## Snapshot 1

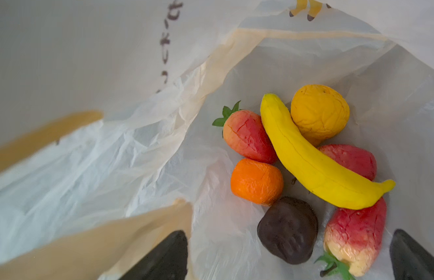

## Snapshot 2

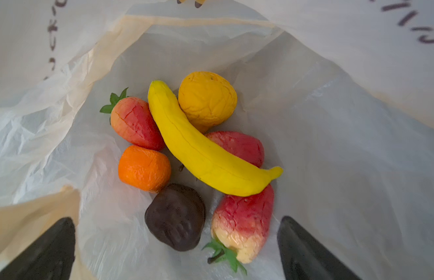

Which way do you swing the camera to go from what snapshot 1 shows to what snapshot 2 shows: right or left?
right

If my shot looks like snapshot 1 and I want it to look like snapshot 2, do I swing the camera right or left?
right

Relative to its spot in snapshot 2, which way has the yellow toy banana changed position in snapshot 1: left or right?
right

